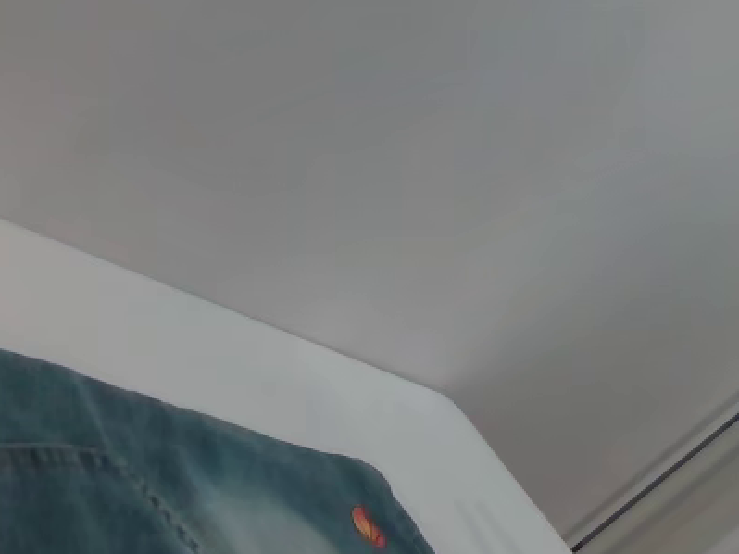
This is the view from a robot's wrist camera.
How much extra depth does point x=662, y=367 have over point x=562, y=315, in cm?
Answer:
23.9 centimetres
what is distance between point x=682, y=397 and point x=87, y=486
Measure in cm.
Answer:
103.5 centimetres
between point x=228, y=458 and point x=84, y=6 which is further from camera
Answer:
Point x=228, y=458
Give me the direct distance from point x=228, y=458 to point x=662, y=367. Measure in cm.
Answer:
76.2 centimetres
